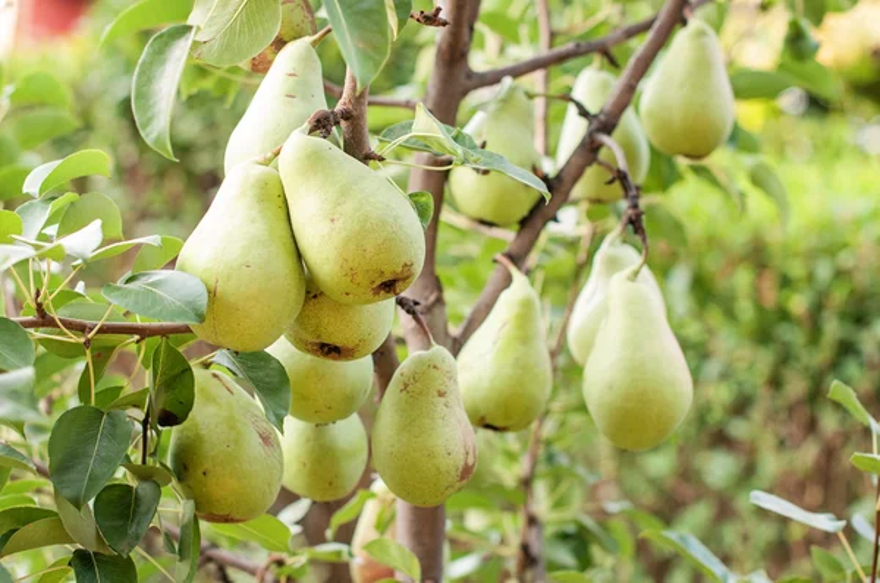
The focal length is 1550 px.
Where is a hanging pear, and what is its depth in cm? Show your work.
Pixel: (247, 261)
Edge pixels: (245, 350), (248, 163)
Size in pixels = √((248 − 245)² + (350 − 163)²) = 187 px
Real size ≈ 9.6 cm
Distance = focal length × real size ÷ size in pixels = 1550 × 9.6 ÷ 187 = 79.6 cm
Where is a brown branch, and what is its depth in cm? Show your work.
Pixel: (106, 327)
Edge pixels: (12, 320), (191, 331)
Size in pixels = √((191 − 12)² + (331 − 320)²) = 179 px
Real size ≈ 9.8 cm
Distance = focal length × real size ÷ size in pixels = 1550 × 9.8 ÷ 179 = 84.9 cm
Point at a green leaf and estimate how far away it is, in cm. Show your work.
Pixel: (160, 85)
Edge pixels: (150, 147), (170, 27)
Size in pixels = √((170 − 150)² + (147 − 27)²) = 122 px
Real size ≈ 6.8 cm
Distance = focal length × real size ÷ size in pixels = 1550 × 6.8 ÷ 122 = 86.4 cm
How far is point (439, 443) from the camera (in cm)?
93.9
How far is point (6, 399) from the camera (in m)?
0.71
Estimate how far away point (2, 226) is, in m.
0.85
